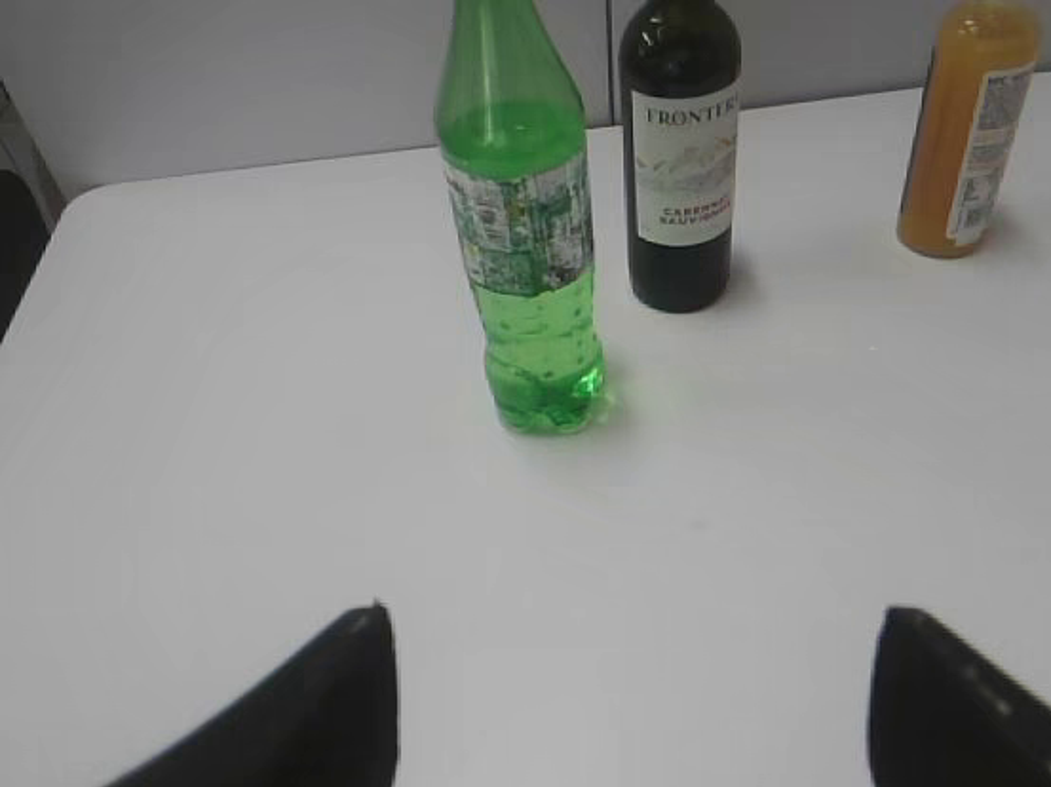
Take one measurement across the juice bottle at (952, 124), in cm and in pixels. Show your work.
Physical size ≈ 5.4 cm
Opposite edges: (919, 116), (1013, 139)
Apparent size = √((1013 - 919)² + (139 - 116)²) = 97 px
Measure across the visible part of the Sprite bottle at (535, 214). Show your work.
Physical size ≈ 6.0 cm
Opposite edges: (452, 221), (589, 211)
Apparent size = √((589 - 452)² + (221 - 211)²) = 137 px
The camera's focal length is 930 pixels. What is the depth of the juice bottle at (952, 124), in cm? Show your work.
Depth = focal length × physical size / apparent size = 930 × 5.4 / 97 = 51.8 cm
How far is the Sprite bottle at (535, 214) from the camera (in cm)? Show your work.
Depth = focal length × physical size / apparent size = 930 × 6.0 / 137 = 40.7 cm
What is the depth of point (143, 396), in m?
0.527
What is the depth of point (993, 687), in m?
0.096
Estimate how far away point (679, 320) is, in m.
0.560
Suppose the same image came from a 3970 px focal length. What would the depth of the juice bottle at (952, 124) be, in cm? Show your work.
Depth = focal length × physical size / apparent size = 3970 × 5.4 / 97 = 221.0 cm
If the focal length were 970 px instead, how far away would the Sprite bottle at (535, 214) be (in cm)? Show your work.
Depth = focal length × physical size / apparent size = 970 × 6.0 / 137 = 42.5 cm
